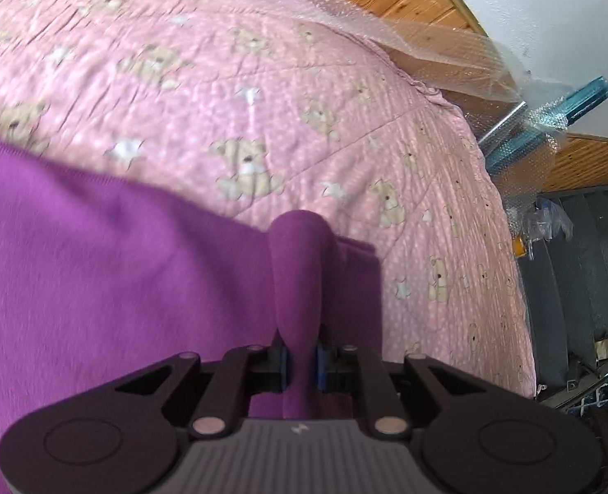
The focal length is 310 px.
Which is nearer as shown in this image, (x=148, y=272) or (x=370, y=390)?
(x=370, y=390)

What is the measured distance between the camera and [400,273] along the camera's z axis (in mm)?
288

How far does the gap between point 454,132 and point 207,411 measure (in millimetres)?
777

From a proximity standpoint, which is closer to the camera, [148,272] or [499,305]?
[148,272]

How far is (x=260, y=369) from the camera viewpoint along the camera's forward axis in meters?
0.094

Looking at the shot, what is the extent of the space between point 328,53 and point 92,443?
0.464 m

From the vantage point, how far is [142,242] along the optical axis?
0.142m

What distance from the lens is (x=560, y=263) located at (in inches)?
52.08

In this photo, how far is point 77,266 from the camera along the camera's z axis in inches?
4.64

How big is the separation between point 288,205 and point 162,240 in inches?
4.09

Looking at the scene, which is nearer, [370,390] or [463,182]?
[370,390]

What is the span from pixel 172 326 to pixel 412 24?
2.016ft

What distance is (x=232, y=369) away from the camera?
8.2 cm

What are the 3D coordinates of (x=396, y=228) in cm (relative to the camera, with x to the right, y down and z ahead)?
(9.6, -1.9, 30.9)

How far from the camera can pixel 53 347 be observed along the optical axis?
3.90 inches

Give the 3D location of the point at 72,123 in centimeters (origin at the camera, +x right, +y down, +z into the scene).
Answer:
(-14.4, -8.0, 14.0)

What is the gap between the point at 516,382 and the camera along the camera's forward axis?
44.2 centimetres

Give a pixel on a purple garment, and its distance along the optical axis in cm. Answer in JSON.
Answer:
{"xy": [93, 265], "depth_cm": 12.3}
